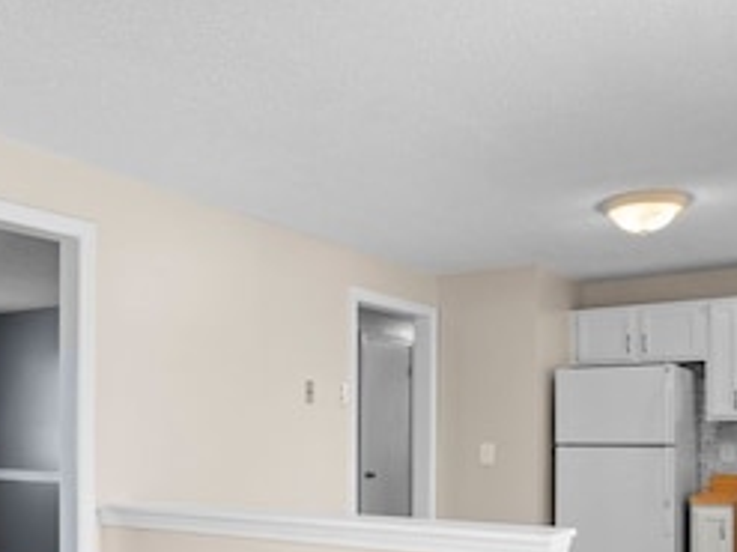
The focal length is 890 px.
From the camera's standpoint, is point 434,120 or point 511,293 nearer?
point 434,120

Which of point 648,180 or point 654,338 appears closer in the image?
point 648,180

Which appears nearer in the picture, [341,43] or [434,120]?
[341,43]

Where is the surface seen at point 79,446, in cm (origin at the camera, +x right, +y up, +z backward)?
(-106, -63, -315)

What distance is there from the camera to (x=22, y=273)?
5.61m

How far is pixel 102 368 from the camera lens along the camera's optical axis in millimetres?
3265

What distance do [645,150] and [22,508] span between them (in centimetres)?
594

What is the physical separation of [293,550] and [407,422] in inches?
121

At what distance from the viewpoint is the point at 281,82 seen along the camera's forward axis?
264cm

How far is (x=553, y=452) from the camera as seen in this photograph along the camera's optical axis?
17.5 ft

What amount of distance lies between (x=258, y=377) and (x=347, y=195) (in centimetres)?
94

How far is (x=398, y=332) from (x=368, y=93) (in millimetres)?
3781

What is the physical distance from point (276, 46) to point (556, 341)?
11.8 feet

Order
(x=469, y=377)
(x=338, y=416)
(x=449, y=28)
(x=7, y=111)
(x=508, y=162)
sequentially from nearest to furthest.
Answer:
(x=449, y=28) → (x=7, y=111) → (x=508, y=162) → (x=338, y=416) → (x=469, y=377)

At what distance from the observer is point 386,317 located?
20.6 ft

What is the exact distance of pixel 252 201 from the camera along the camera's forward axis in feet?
12.8

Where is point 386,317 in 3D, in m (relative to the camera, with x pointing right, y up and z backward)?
(0.12, -0.32, -6.28)

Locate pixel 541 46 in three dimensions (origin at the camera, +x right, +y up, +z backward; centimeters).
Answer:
(44, 58, -244)

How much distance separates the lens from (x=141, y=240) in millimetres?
3568

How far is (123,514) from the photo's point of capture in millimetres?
3129

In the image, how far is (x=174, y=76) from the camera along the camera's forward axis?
8.48 ft

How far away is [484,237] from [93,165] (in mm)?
2039

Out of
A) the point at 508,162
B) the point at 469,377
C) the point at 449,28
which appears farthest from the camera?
the point at 469,377
